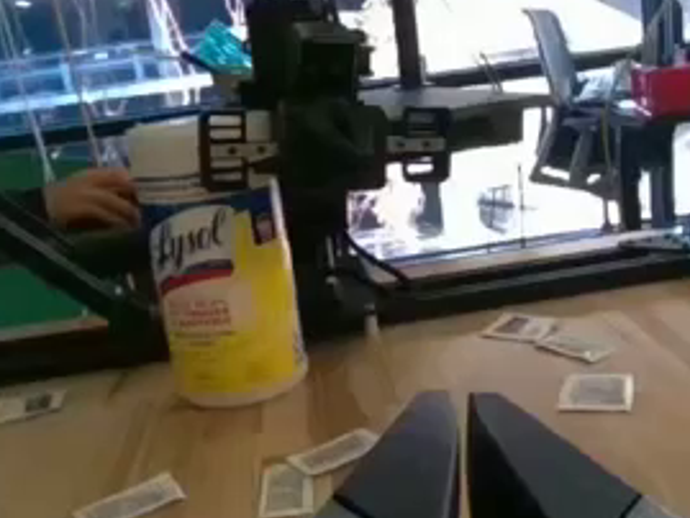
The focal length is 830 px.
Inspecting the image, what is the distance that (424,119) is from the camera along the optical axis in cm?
61.4

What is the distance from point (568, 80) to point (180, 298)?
2.854 metres

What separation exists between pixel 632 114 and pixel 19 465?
2.411 meters

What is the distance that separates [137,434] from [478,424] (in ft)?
1.805

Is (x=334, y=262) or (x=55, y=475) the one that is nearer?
(x=55, y=475)

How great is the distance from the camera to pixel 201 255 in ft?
1.922

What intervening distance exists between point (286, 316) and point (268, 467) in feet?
0.436

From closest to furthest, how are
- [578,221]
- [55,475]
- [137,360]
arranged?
[55,475]
[137,360]
[578,221]

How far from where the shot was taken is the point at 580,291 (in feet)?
2.581

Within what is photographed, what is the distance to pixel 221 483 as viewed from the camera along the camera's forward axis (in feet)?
1.714

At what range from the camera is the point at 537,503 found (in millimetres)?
72

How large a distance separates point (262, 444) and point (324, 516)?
1.667 ft

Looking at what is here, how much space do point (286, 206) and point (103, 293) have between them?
0.189 metres

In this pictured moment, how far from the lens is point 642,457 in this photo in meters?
0.481

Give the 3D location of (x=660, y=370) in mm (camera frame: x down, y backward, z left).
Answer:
(81, -590, -229)

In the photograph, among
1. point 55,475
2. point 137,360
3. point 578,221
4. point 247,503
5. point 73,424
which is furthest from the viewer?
point 578,221

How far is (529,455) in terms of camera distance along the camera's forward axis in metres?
0.083

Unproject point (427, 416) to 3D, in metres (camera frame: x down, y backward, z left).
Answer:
(0.018, -0.096, -0.010)

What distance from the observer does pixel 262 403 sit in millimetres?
634

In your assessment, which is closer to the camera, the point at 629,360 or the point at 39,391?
the point at 629,360

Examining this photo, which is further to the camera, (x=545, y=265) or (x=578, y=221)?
(x=578, y=221)

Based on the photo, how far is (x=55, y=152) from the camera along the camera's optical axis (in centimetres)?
336.6

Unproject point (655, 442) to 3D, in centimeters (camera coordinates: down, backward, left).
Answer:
(11.2, -49.5, -19.0)
